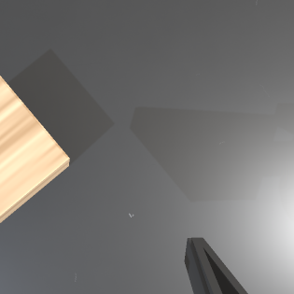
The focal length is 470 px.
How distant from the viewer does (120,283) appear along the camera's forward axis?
27.2 centimetres

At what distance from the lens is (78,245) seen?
270mm

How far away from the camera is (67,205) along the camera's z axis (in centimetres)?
27.2

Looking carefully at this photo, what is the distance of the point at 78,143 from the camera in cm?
27.7

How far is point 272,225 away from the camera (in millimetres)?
291

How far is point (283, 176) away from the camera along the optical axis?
0.296 meters

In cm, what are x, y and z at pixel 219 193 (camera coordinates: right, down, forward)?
(4.2, 2.8, 28.8)

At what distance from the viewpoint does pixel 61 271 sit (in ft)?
0.875

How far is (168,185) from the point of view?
283 millimetres

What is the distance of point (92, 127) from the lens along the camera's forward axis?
0.919 feet
